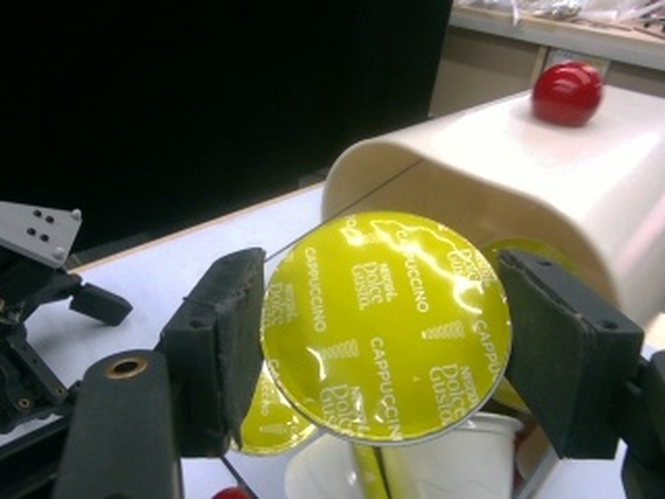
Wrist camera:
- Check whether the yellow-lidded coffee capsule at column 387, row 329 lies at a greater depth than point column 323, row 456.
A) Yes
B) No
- B
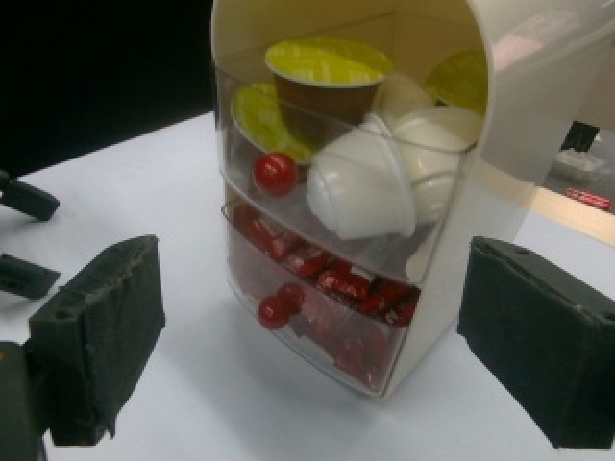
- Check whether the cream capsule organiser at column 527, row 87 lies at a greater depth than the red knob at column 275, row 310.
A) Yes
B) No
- B
